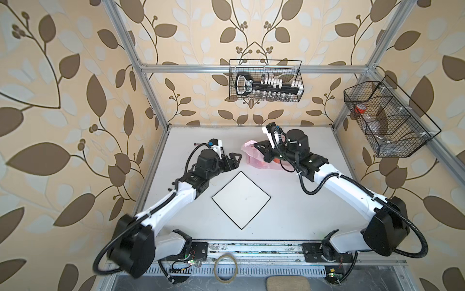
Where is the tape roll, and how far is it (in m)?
(218, 258), 0.704 m
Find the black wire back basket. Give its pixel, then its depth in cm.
(252, 80), 84.0 cm
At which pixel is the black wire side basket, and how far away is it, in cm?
(394, 125), 74.3 cm
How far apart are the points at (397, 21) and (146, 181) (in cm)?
143.8
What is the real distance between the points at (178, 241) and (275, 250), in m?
0.41
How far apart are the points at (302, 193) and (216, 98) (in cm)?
77.2
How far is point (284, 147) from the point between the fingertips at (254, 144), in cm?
14.2
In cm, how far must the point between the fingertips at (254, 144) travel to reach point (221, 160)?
15.3
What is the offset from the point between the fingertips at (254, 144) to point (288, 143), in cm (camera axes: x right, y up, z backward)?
10.3, 0.3, 15.4
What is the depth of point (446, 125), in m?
0.60
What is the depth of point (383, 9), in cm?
75.5
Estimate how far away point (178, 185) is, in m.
0.57
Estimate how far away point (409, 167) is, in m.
0.73
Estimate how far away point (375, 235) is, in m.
0.43
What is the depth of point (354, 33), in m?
0.82
